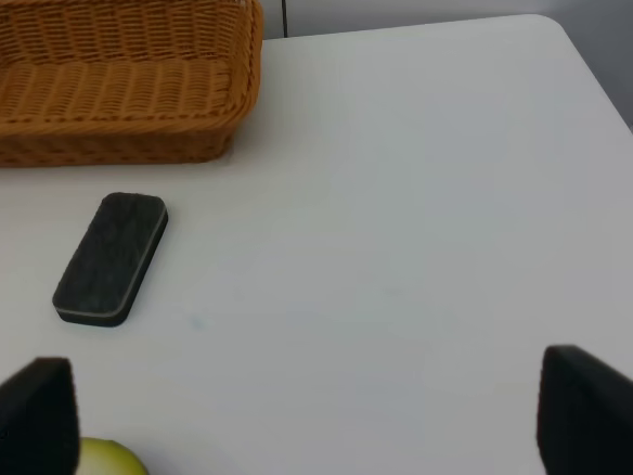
Operator check: the eraser left or right of TCP? Answer: Left
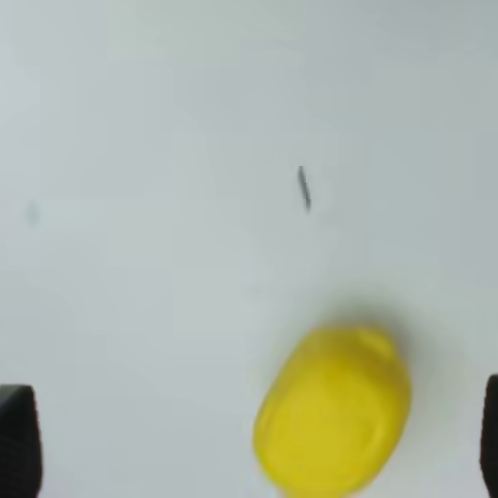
Operator check: the lemon at (333, 420) left or right of TCP? Answer: Right
